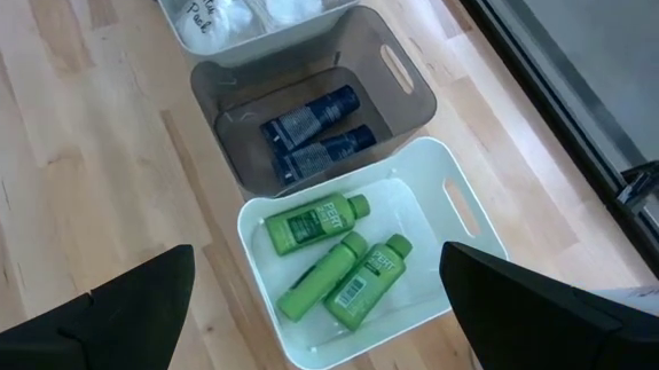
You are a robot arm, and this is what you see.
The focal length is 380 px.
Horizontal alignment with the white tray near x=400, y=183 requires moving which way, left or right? right
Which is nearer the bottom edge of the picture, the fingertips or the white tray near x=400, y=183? the fingertips
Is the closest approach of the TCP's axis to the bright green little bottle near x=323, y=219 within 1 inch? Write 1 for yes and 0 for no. 0
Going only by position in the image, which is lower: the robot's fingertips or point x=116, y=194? the robot's fingertips
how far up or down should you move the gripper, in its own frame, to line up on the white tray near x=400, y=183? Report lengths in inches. down: 2.6
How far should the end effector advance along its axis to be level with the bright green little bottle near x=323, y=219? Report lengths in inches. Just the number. 8.8
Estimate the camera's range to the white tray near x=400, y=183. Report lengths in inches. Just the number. 15.5
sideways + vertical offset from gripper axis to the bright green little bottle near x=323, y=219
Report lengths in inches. right: 0.8; down: 3.2
